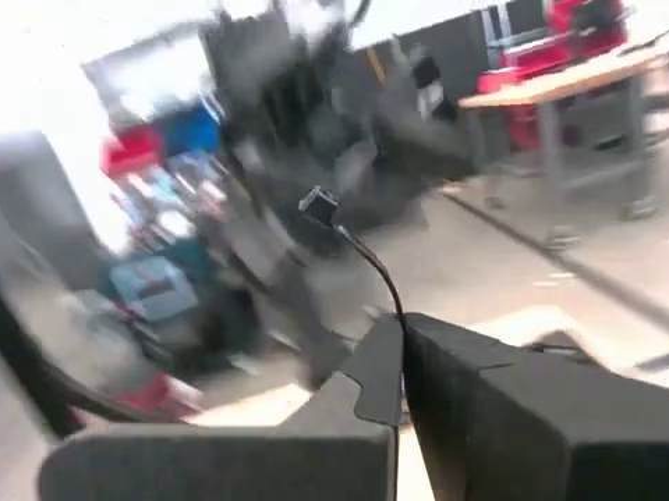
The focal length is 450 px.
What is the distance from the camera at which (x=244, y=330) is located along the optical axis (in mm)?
2783

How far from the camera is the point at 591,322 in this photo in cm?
207.9

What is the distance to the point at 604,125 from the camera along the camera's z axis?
321.2cm

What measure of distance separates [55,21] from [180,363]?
9.347 feet

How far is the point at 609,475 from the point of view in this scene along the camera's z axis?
3.4cm

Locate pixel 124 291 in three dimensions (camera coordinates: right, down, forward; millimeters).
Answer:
(-1114, 220, 2451)

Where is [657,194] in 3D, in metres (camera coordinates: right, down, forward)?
(2.340, -0.409, 3.135)

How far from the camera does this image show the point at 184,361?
2780 mm

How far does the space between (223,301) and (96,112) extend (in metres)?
2.211

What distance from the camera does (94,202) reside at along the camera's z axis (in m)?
3.915

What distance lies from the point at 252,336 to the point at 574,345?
247.0cm

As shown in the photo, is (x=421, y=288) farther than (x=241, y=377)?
Yes

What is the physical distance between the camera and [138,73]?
12.308ft

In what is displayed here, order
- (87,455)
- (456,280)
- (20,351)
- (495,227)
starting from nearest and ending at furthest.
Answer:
(87,455)
(20,351)
(456,280)
(495,227)

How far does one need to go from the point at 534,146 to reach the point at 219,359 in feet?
10.226

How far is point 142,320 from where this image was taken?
2.655 m

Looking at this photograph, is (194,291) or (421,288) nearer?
(194,291)

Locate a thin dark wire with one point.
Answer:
(383,272)
